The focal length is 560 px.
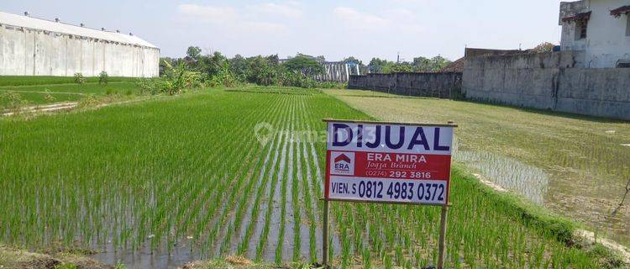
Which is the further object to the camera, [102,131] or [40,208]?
[102,131]

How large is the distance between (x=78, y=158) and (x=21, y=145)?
5.77ft

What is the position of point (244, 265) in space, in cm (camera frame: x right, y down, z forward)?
(-52, 97, 413)

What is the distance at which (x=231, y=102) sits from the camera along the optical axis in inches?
993

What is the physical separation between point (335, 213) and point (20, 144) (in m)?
6.25

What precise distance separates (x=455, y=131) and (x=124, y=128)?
8720 mm

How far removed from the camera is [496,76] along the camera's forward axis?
1284 inches

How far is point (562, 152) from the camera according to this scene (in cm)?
1177

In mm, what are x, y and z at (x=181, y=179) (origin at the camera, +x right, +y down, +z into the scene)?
(-1796, 602, 7480)

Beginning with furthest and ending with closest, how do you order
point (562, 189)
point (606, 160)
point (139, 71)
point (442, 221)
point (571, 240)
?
point (139, 71), point (606, 160), point (562, 189), point (571, 240), point (442, 221)

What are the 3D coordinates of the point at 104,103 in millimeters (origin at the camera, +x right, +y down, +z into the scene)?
(-7984, -1163, 21172)

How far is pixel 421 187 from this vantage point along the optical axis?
14.4 feet

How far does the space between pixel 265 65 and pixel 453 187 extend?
61.4 meters

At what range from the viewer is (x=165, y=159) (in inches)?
351

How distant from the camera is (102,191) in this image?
6473 mm

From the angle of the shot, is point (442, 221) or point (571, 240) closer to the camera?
point (442, 221)

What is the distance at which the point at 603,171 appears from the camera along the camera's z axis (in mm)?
9398

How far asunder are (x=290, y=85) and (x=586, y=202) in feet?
197

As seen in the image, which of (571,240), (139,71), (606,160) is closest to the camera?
(571,240)

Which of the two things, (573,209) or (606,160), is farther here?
(606,160)

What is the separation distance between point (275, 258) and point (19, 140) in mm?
7223

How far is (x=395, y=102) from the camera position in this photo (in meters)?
31.9

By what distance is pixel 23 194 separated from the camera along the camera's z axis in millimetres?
6062
